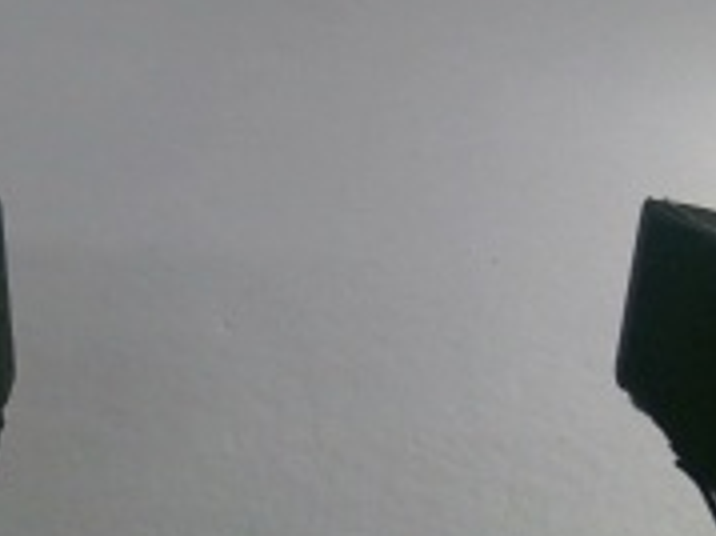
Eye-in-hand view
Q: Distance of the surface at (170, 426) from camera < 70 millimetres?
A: no
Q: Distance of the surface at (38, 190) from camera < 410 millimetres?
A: yes
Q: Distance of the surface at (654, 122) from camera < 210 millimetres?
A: no
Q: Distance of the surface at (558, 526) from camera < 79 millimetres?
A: no
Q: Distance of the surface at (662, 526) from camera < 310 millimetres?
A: yes
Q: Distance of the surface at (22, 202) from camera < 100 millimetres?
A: no
